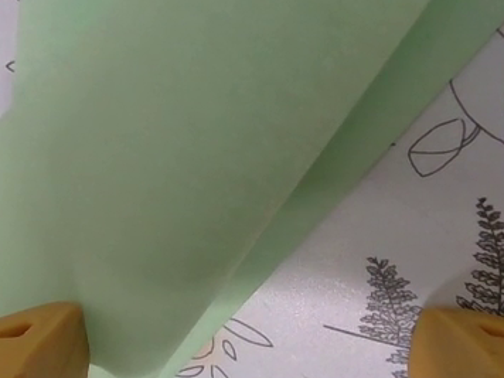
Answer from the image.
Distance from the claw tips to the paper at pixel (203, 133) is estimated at 4cm.
